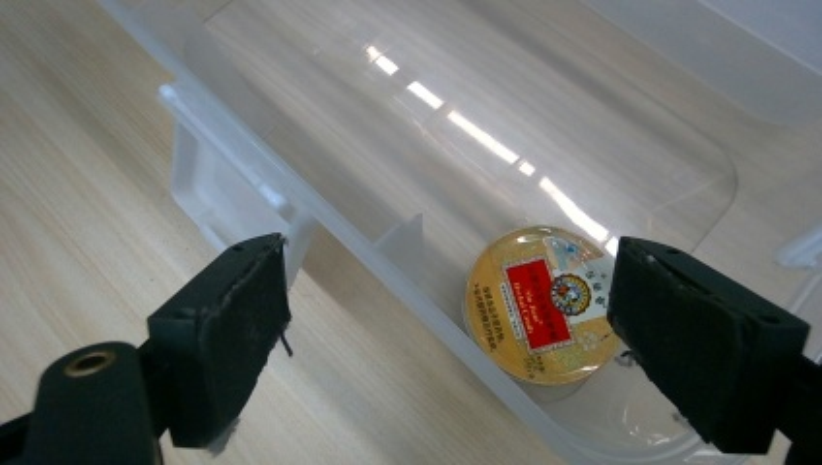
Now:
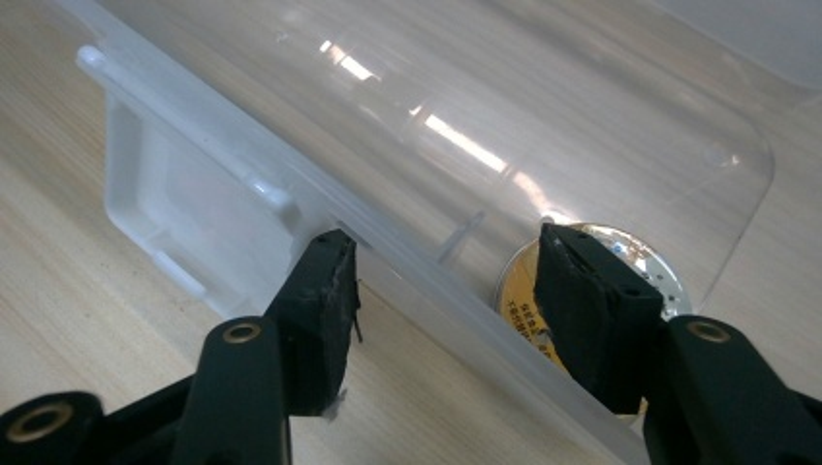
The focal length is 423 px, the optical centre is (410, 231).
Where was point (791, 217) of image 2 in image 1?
[747, 236]
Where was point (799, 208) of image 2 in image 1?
[756, 227]
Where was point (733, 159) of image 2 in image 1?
[702, 182]
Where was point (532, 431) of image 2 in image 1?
[492, 395]
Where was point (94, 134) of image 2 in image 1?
[161, 128]
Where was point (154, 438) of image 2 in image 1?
on the gripper
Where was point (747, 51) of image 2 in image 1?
[729, 81]
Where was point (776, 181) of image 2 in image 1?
[738, 202]
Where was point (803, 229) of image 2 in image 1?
[756, 247]
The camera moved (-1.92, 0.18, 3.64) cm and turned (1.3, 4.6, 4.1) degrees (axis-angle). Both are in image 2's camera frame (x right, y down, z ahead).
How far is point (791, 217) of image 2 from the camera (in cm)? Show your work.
In image 1: (747, 236)
Lens distortion: small
Corrected for the turn = (747, 236) rotated by (-1.3, -4.6, -4.1) degrees = (695, 223)
Shift in x = 695 − 791 = -96 px
Pixels from centre = 695 − 410 = 285 px
Depth = (focal length × move right − pixels from centre × move ahead) / shift = (423 × (-1.92) − 285 × 3.64) / (-96) = (-812.16 − 1037.4) / (-96) = -1849.56 / (-96) = 19.3 cm
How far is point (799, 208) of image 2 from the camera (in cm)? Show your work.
In image 1: (756, 227)
Lens distortion: small
Corrected for the turn = (756, 227) rotated by (-1.3, -4.6, -4.1) degrees = (702, 214)
Shift in x = 702 − 799 = -97 px
Pixels from centre = 702 − 410 = 292 px
Depth = (focal length × move right − pixels from centre × move ahead) / shift = (423 × (-1.92) − 292 × 3.64) / (-97) = (-812.16 − 1062.88) / (-97) = -1875.04 / (-97) = 19.3 cm
